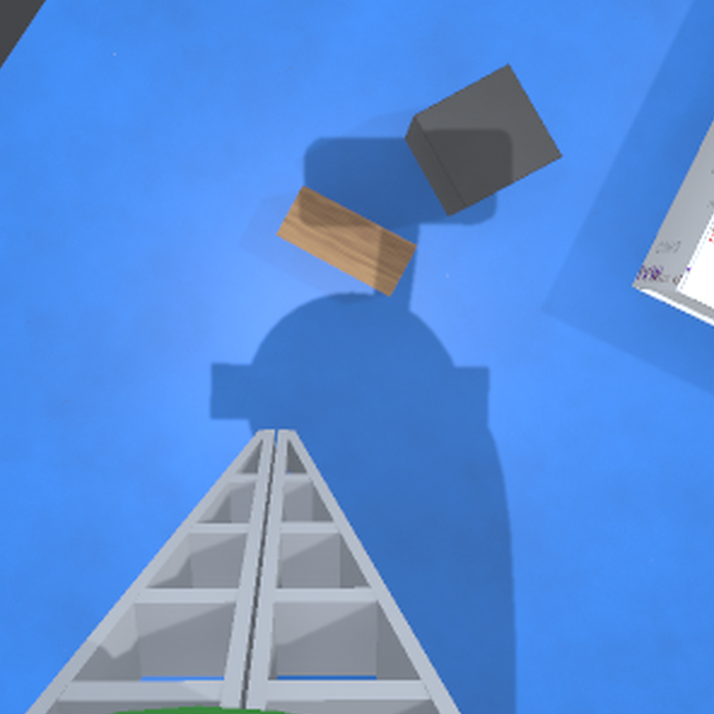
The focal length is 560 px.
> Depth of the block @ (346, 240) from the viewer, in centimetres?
~23.9 cm
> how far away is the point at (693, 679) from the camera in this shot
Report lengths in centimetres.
~29.0 cm
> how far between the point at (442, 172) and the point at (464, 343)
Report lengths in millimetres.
~83 mm
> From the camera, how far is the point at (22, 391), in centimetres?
~26.7 cm
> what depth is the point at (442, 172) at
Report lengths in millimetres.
~215 mm
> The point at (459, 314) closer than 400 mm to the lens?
yes
